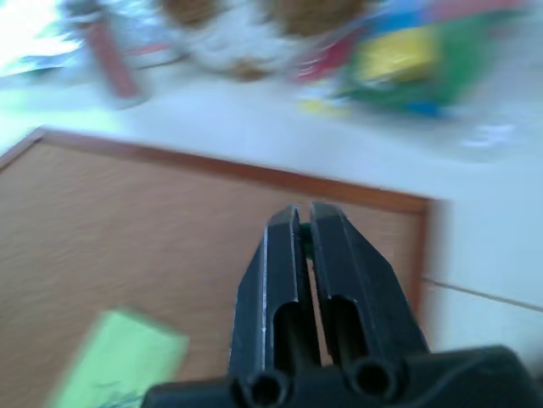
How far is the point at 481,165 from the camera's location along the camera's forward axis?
9.74 inches

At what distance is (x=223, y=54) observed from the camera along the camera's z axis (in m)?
0.313

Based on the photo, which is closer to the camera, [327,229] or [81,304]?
[327,229]

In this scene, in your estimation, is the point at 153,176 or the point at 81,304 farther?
the point at 153,176

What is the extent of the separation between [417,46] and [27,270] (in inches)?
12.55

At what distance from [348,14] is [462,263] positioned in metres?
0.221

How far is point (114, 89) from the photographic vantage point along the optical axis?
361mm

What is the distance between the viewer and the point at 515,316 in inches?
7.01

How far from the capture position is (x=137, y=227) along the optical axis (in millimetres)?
228

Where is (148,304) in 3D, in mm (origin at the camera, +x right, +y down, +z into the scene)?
(-69, 58, 191)

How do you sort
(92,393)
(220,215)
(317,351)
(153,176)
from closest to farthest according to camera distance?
(317,351)
(92,393)
(220,215)
(153,176)

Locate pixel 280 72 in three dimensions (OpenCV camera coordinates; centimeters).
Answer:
(1.1, -12.6, 32.4)

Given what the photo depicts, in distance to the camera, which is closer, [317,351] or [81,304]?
[317,351]

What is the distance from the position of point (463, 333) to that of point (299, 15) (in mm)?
257

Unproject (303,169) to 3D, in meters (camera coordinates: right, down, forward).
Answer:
(0.027, -0.026, 0.258)

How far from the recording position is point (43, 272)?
211 millimetres

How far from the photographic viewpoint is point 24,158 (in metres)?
0.288

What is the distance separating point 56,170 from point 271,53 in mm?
212

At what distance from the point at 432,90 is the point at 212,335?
23.4 cm

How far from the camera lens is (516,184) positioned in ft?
0.774

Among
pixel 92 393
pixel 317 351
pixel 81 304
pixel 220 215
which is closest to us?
pixel 317 351

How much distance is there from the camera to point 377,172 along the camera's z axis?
0.248 m

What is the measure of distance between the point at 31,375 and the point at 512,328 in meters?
0.252
